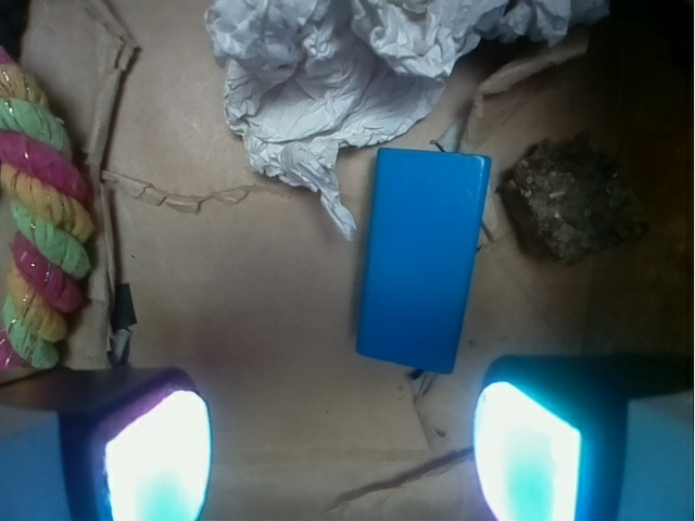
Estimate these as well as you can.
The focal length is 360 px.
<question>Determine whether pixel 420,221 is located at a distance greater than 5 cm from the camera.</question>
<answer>yes</answer>
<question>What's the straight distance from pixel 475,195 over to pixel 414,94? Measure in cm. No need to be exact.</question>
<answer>about 3 cm</answer>
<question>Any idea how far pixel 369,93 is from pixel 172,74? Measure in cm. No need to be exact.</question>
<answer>about 5 cm</answer>
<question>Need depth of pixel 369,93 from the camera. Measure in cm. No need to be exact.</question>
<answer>about 10 cm</answer>
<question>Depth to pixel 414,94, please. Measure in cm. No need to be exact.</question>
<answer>about 10 cm</answer>
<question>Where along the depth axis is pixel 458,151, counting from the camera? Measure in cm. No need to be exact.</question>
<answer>about 10 cm</answer>
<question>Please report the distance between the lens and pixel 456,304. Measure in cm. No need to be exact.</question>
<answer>about 10 cm</answer>
